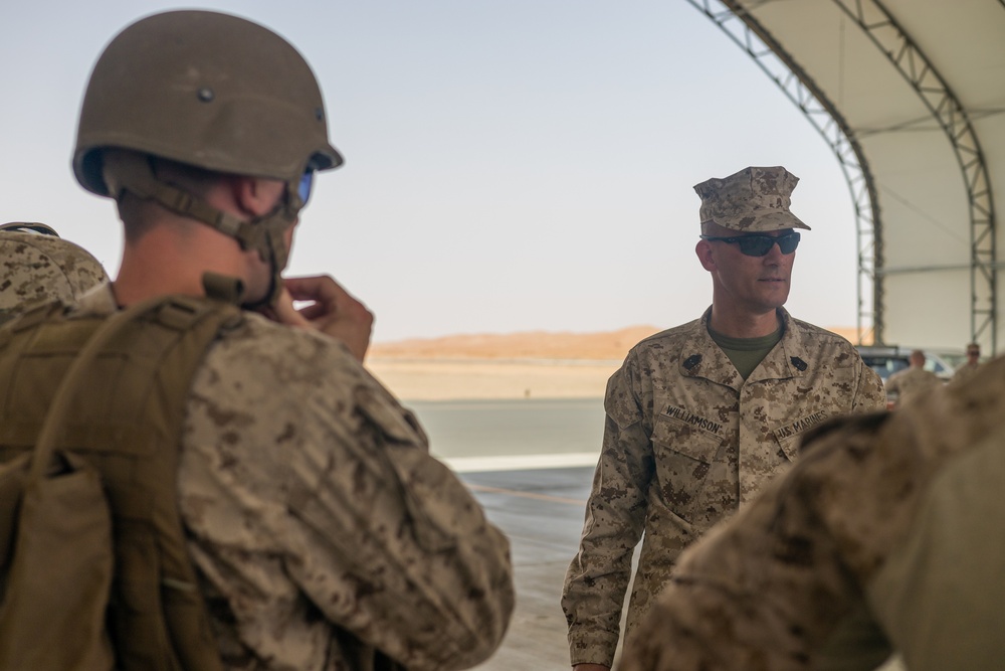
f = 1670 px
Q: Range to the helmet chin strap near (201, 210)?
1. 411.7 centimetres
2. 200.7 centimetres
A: 2. 200.7 centimetres
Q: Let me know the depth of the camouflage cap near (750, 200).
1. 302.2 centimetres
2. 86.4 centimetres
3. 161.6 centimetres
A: 1. 302.2 centimetres
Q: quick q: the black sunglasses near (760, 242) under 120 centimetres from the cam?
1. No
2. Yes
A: 1. No
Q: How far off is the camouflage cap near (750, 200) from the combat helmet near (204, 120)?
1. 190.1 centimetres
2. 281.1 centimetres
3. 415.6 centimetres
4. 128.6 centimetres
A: 4. 128.6 centimetres
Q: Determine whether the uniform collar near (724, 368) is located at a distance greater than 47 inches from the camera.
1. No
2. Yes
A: 2. Yes
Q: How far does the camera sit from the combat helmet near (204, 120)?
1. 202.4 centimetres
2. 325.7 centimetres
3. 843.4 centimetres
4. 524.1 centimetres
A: 1. 202.4 centimetres
